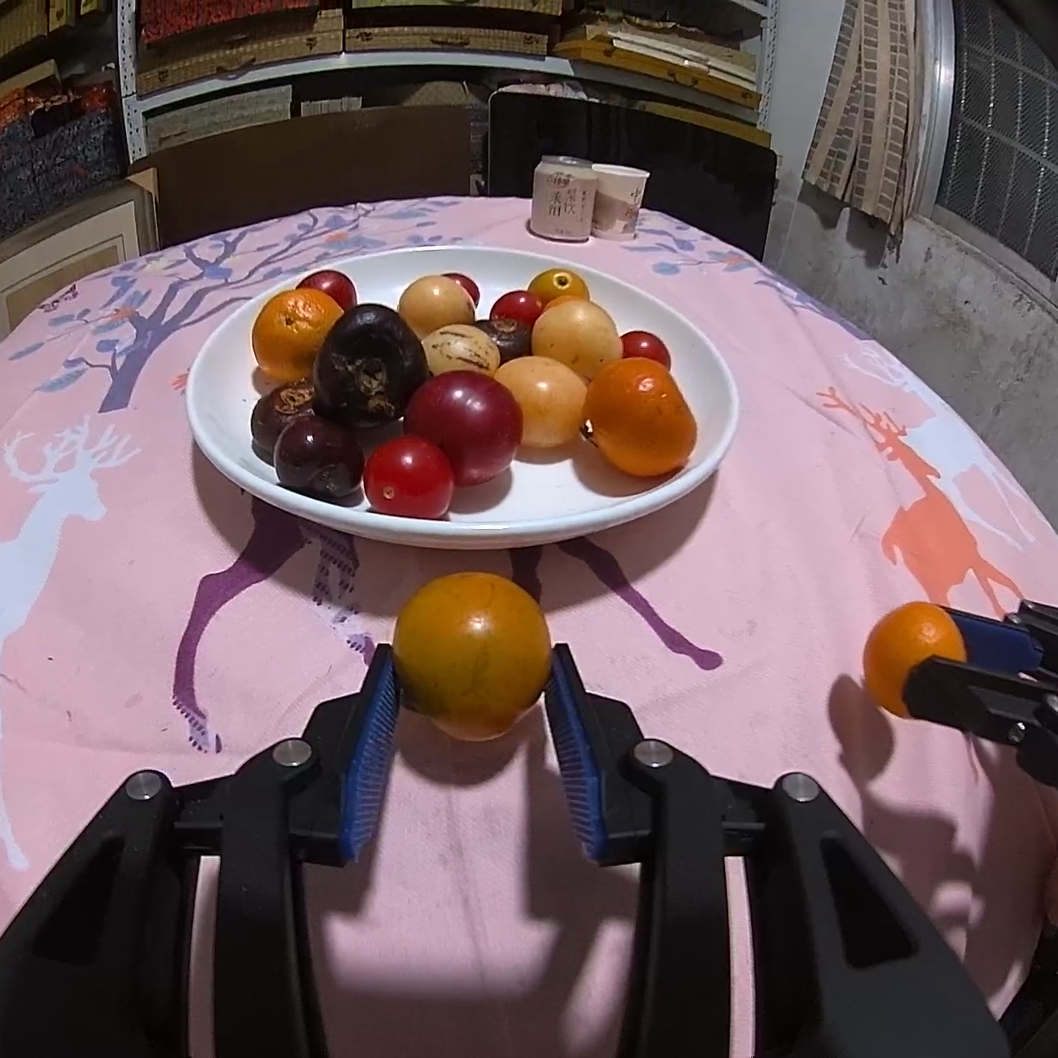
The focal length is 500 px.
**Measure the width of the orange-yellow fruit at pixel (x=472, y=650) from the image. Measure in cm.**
3.5 centimetres or so.

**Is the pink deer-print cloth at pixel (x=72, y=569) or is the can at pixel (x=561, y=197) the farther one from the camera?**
Looks like the can.

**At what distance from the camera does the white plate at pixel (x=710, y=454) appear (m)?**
About 0.164 metres from the camera.

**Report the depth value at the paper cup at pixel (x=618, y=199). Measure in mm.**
430 millimetres or so.

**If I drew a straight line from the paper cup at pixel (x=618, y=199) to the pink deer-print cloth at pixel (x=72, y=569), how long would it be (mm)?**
Looks like 562 millimetres.

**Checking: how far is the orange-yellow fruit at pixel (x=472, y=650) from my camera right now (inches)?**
The camera is 4.0 inches from the orange-yellow fruit at pixel (x=472, y=650).

